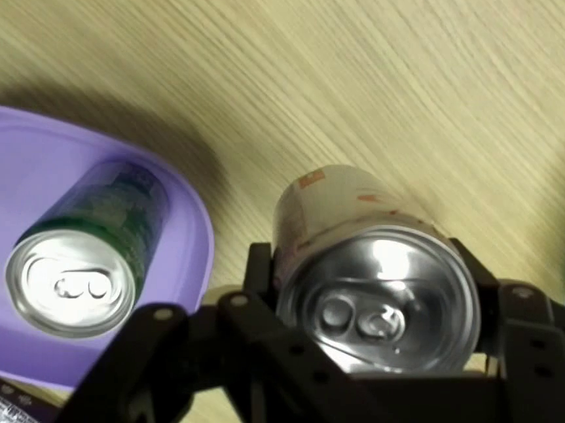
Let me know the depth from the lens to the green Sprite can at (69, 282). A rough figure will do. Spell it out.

Twenty centimetres.

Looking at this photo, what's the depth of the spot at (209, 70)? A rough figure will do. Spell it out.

Twenty-seven centimetres.

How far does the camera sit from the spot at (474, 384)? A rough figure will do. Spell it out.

Nine centimetres.

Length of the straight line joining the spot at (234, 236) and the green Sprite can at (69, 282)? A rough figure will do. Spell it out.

Thirteen centimetres.

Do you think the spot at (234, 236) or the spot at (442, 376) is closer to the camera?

The spot at (442, 376).

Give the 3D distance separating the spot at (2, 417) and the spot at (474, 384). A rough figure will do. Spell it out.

Thirty-six centimetres.

